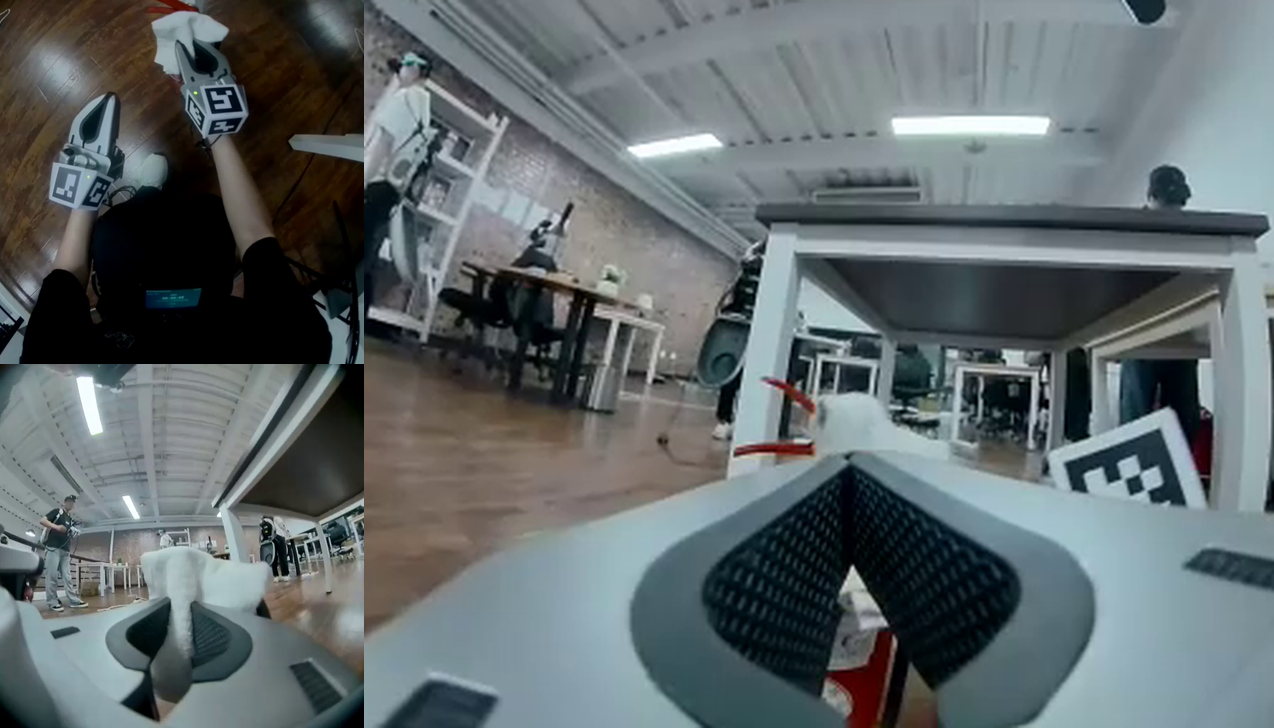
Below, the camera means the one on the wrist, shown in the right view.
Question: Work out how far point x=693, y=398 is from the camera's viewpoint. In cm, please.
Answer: 413.2 cm

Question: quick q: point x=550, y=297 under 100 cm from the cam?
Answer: no

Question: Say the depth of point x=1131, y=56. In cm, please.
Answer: 166.2 cm

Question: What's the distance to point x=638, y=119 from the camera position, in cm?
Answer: 346.4 cm

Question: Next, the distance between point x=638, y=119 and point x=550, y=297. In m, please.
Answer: 2.242 m

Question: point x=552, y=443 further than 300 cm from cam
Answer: no

